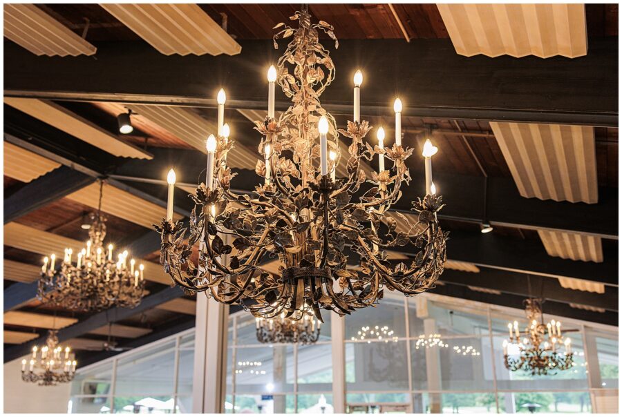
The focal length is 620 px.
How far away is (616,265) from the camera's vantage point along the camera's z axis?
6.86 m

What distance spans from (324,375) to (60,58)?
31.6 feet

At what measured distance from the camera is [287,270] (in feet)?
7.44

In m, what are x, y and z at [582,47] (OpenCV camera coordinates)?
(1.25, -0.74, 2.87)

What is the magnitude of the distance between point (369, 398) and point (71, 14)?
981cm

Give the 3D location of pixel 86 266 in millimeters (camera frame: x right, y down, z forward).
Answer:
(-2360, 615, 6559)

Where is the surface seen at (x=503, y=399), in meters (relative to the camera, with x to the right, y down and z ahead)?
(3.48, 3.45, 11.26)

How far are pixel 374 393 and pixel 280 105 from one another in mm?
9264

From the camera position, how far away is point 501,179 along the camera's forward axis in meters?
5.35

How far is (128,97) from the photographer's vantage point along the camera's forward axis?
3.72m

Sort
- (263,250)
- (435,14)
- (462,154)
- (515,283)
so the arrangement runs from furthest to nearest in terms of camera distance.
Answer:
1. (515,283)
2. (462,154)
3. (435,14)
4. (263,250)

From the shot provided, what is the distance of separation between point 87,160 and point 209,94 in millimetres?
3064

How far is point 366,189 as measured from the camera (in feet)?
19.0

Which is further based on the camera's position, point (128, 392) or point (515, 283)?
point (128, 392)

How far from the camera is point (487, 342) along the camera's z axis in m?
11.8

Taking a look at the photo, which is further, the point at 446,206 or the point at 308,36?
the point at 446,206

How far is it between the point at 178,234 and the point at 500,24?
5.62 feet

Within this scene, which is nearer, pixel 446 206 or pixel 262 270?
pixel 262 270

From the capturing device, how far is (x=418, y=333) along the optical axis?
1211 cm

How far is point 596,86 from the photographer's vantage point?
9.45 feet

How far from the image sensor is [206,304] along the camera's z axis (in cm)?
511

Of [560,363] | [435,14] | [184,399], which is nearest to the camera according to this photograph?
[435,14]

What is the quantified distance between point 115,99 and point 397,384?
946 centimetres
